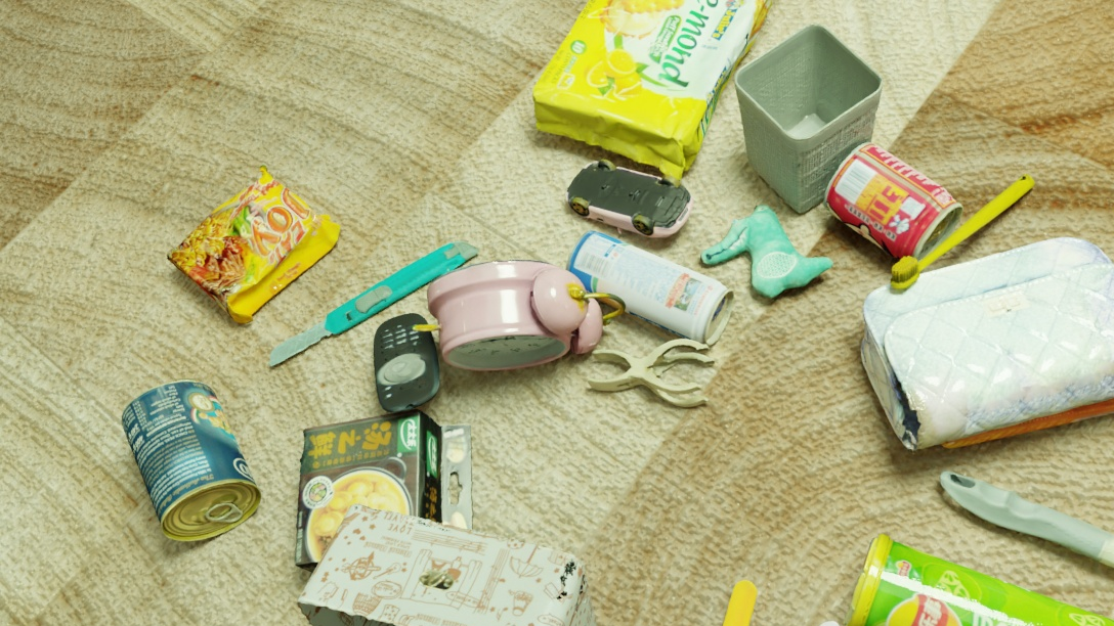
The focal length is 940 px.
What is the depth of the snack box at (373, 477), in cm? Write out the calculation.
Edges: (298, 489), (471, 489)
Real size ≈ 13.7 cm
Size in the image = 471 - 298 = 173 px
Depth = focal length × real size / size in the image = 940 × 13.7 / 173 = 74.4 cm
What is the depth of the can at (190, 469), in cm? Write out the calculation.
Edges: (157, 386), (219, 534)
Real size ≈ 13.0 cm
Size in the image = √((219 - 157)² + (534 - 386)²) = 160 px
Depth = focal length × real size / size in the image = 940 × 13.0 / 160 = 76.4 cm
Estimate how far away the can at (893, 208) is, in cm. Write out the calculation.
Edges: (837, 168), (944, 240)
Real size ≈ 10.5 cm
Size in the image = √((944 - 837)² + (240 - 168)²) = 129 px
Depth = focal length × real size / size in the image = 940 × 10.5 / 129 = 76.5 cm
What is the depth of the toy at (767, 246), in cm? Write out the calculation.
Edges: (734, 220), (808, 283)
Real size ≈ 8.2 cm
Size in the image = √((808 - 734)² + (283 - 220)²) = 97 px
Depth = focal length × real size / size in the image = 940 × 8.2 / 97 = 79.5 cm
